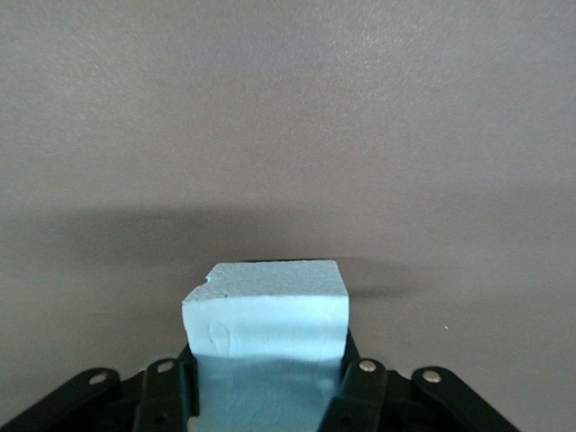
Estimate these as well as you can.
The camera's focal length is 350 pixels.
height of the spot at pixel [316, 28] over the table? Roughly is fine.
Roughly 0 in
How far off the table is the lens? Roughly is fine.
Roughly 7 in
